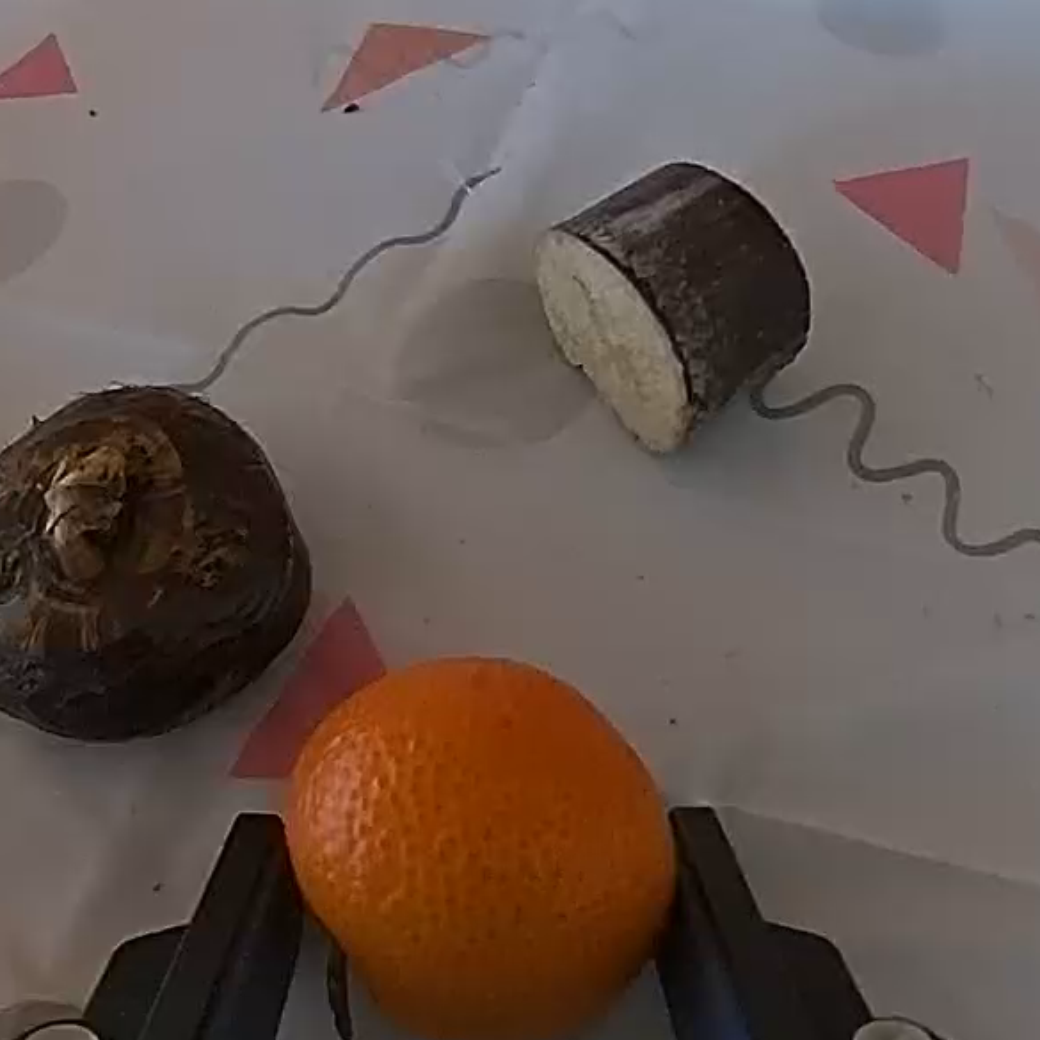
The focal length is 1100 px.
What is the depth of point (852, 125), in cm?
18.0
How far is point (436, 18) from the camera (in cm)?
20.6
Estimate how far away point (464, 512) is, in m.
0.148
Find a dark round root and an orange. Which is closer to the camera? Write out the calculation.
Dark round root: at (123, 592), depth ~ 12.1 cm
Orange: at (488, 770), depth ~ 9.8 cm
Depths: 9.8 < 12.1
Closer to the camera: orange
